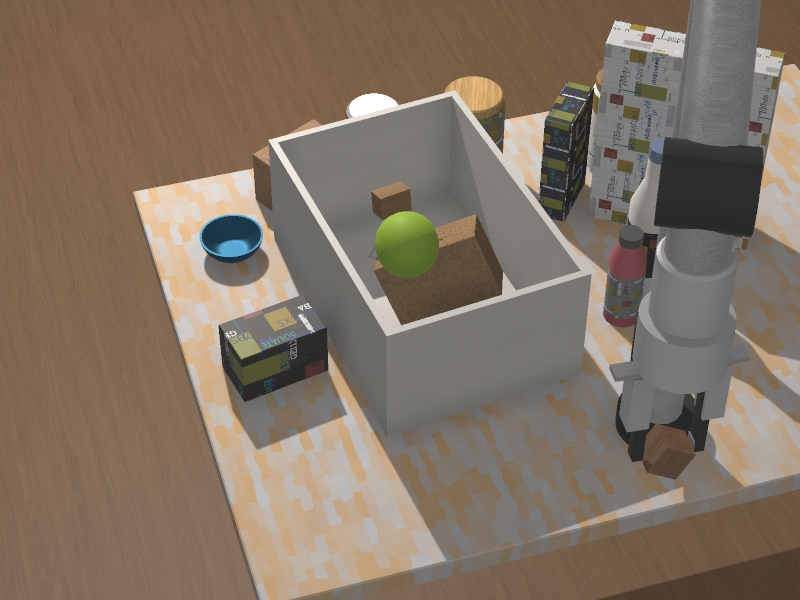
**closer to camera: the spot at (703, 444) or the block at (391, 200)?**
the spot at (703, 444)

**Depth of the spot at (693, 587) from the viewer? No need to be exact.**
2.8 metres

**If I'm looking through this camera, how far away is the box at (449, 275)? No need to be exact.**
2.2 metres

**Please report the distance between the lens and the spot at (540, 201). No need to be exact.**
2.4 metres

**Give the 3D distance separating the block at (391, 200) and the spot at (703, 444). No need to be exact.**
0.7 metres

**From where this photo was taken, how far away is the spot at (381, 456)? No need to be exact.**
2.1 metres

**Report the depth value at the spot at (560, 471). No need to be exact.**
2.1 metres

